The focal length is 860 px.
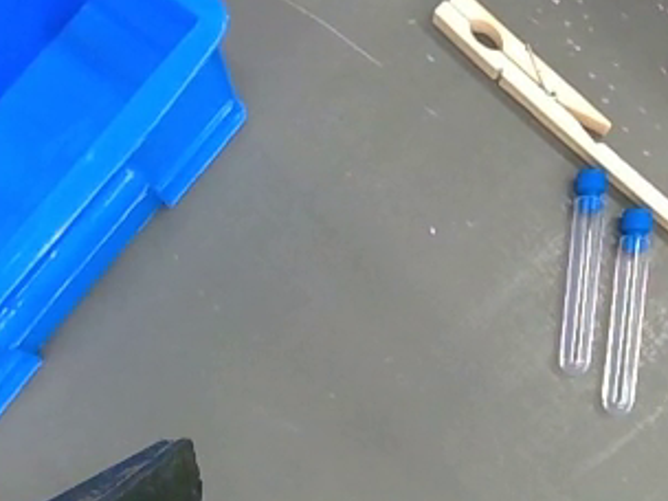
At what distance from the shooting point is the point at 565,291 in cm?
36.2

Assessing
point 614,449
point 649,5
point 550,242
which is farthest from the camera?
point 649,5

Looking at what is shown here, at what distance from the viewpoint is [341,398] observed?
356 millimetres

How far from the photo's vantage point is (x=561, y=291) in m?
0.363

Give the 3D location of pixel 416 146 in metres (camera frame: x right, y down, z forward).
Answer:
(0.037, -0.045, 0.381)

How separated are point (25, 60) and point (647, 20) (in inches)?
10.71

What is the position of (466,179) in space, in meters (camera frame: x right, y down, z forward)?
(0.058, -0.031, 0.376)

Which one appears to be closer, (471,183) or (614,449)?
(614,449)

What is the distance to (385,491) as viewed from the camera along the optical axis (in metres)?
0.346

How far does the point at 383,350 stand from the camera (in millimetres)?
360

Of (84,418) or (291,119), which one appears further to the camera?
(291,119)

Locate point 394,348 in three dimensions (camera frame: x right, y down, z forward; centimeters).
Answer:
(2.6, 4.1, 36.0)

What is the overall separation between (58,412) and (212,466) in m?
0.067

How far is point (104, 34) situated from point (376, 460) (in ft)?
0.707

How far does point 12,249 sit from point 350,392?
0.141 meters

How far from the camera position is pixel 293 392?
0.357 metres

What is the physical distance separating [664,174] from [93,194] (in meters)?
0.239

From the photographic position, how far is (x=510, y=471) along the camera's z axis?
34.5 cm

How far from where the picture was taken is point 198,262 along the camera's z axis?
1.220 feet

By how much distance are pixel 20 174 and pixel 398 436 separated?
19.1 cm

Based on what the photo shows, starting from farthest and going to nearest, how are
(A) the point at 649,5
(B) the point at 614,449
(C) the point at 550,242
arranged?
1. (A) the point at 649,5
2. (C) the point at 550,242
3. (B) the point at 614,449

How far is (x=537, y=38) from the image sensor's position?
391mm
